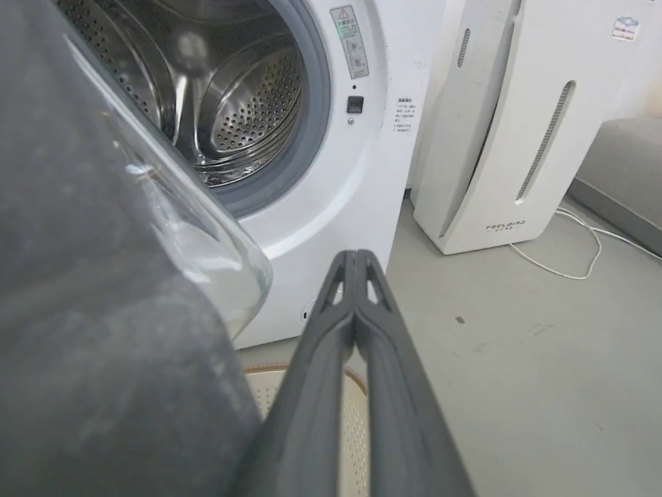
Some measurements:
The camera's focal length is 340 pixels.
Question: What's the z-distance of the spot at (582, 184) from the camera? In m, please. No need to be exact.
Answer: 1.14 m.

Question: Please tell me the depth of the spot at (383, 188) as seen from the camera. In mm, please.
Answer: 515 mm.

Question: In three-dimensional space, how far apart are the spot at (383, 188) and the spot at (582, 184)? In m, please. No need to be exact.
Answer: 1.06 m.

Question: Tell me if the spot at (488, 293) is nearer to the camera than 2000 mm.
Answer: Yes.

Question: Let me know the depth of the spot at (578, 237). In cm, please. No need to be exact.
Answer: 109 cm.

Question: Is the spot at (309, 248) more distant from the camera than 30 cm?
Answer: Yes.

